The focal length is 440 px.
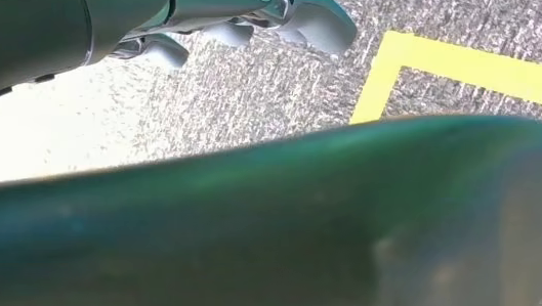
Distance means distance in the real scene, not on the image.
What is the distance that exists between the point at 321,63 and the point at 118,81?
622 mm

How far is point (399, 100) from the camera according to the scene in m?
0.649

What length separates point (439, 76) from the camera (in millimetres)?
618

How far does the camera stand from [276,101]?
2.587 feet

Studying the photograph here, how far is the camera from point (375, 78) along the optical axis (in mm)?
676

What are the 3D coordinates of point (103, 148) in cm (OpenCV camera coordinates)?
(-44.4, -1.1, 113.1)

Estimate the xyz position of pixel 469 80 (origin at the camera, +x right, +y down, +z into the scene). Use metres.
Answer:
(0.253, -0.094, 0.594)

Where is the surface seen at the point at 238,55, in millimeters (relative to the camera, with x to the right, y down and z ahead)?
(-66, -190, 862)

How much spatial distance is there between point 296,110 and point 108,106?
61.4 centimetres

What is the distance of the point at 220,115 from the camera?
0.872 meters

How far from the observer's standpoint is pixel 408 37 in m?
0.650

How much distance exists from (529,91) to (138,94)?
2.670ft

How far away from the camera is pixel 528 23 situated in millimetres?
560

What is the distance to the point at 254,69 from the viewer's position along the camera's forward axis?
83.1 centimetres

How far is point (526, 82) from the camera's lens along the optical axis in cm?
55.4
